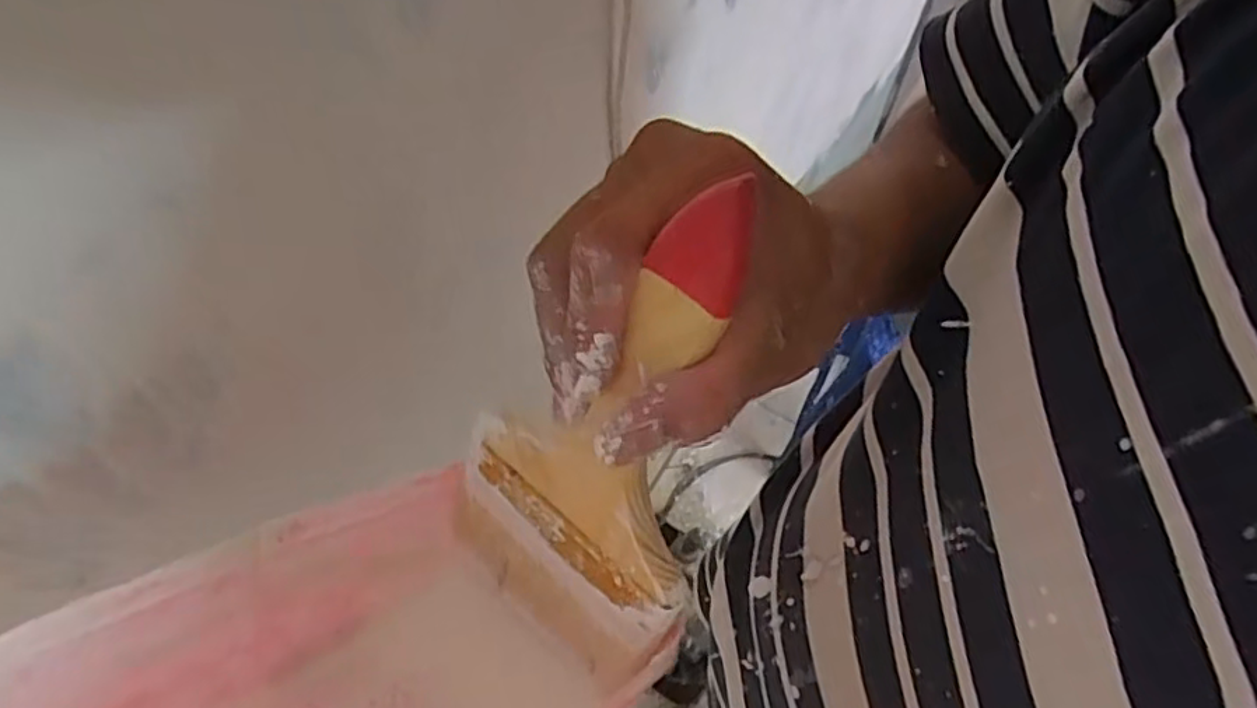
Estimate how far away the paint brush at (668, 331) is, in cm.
22.8
